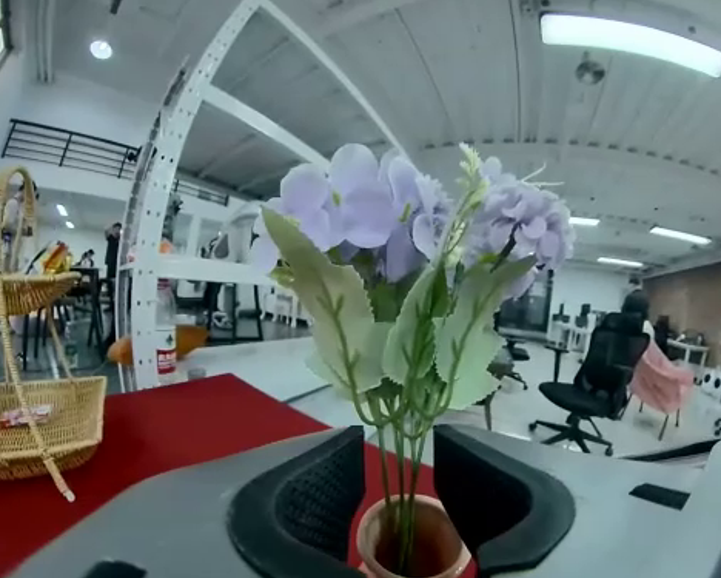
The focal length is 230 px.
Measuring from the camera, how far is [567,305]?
3811 millimetres

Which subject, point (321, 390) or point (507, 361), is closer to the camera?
point (321, 390)

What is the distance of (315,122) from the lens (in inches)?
44.47

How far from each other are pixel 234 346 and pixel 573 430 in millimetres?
2448

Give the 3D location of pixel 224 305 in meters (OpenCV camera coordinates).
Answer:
(-2.054, 0.222, 3.322)

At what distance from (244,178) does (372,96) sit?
5.234 feet

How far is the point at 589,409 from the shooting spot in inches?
35.54

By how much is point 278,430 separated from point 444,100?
265.4 cm

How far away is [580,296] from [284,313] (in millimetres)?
5863

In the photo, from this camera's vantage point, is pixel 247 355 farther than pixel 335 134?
No

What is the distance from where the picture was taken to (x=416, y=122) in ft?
7.29

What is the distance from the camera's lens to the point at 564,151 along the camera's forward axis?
5.758 feet

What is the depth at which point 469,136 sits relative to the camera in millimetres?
2227

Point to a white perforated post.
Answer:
(167, 167)

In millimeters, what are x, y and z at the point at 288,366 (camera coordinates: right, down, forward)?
(-319, 331, 979)

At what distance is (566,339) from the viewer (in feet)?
12.71

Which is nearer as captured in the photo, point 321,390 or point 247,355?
point 321,390

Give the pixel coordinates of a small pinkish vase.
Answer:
[410, 575]

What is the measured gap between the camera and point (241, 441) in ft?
0.93
